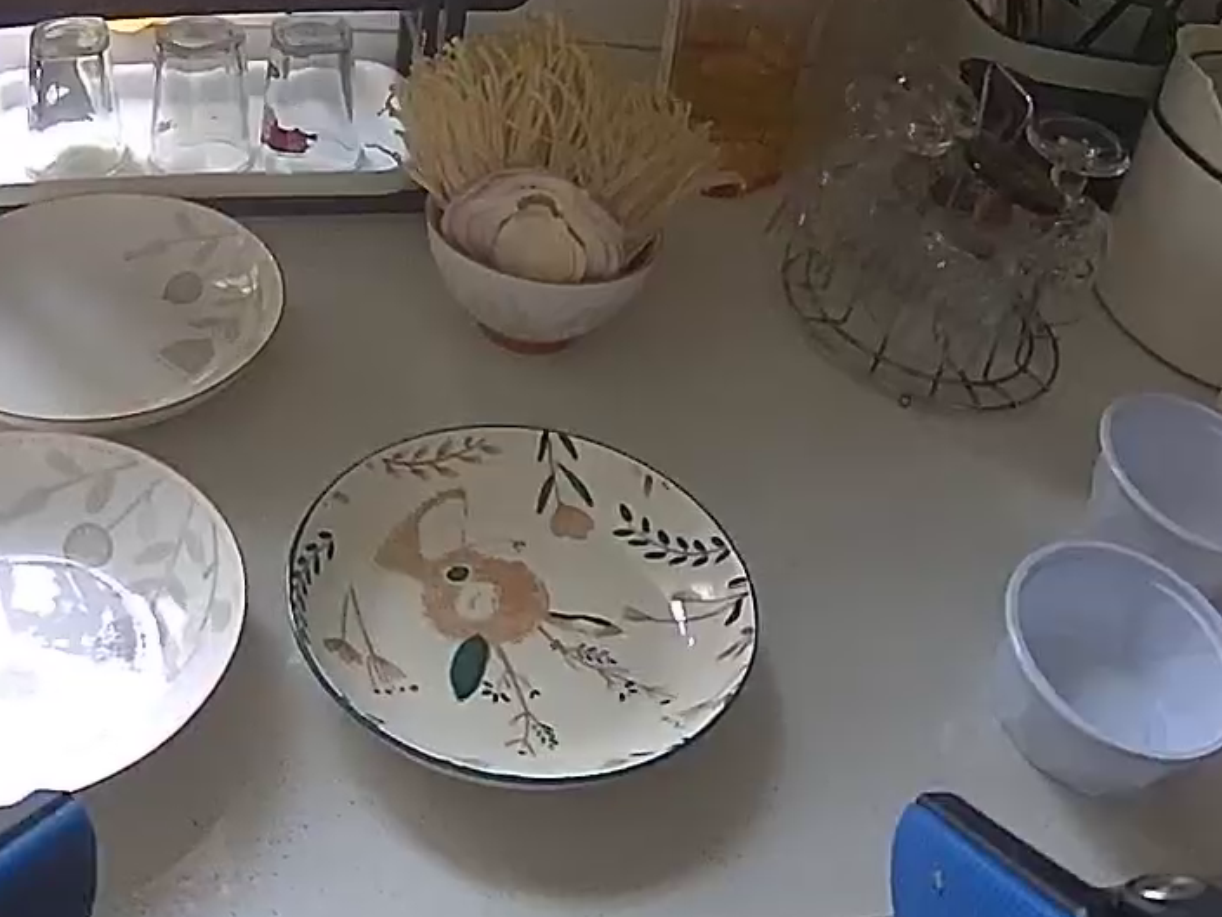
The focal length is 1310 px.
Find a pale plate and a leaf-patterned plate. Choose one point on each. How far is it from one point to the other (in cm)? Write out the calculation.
Pale plate: at (13, 610), depth: about 49.4 cm
Leaf-patterned plate: at (514, 601), depth: about 52.7 cm
Difference in the image plane: about 19.9 cm
Depth difference = 52.7 - 49.4 = 3.3 cm
Distance = sqrt(difference in the image plane^2 + depth difference^2) = sqrt(19.9^2 + 3.3^2) = 20.2 cm
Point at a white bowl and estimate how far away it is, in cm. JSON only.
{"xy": [1111, 672], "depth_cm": 53.8}
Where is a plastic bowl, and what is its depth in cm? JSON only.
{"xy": [1189, 492], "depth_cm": 61.6}
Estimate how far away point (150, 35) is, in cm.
69.8
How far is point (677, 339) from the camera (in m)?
0.678
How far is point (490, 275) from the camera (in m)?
0.593
